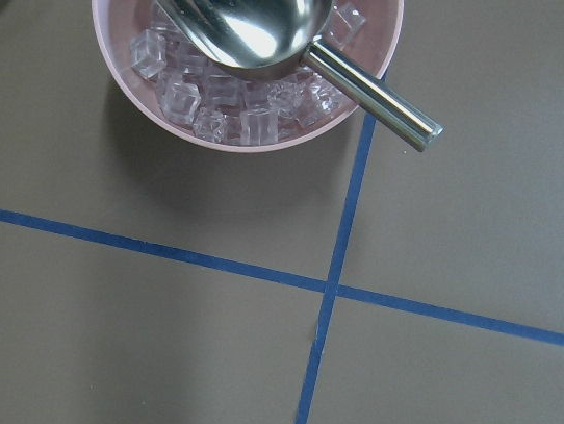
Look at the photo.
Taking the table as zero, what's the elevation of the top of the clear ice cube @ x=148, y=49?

~62 mm

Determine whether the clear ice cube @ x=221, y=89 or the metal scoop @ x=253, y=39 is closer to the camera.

the metal scoop

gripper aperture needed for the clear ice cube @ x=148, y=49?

~24 mm

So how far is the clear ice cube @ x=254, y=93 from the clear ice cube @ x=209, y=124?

~40 mm

